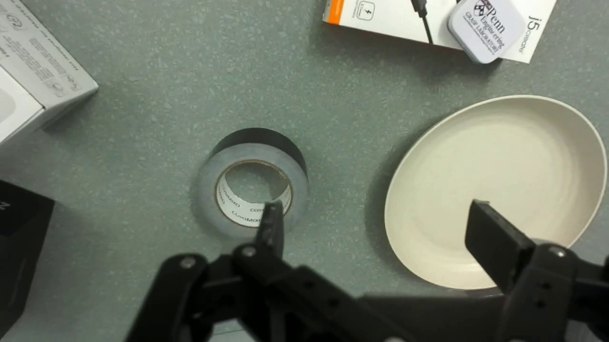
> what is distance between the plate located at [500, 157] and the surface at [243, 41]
32.0 cm
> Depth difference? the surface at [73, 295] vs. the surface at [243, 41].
12.8 cm
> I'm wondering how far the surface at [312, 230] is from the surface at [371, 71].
20.8 cm
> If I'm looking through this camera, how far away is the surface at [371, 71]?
36.5 cm
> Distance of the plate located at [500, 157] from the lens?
41.4 cm
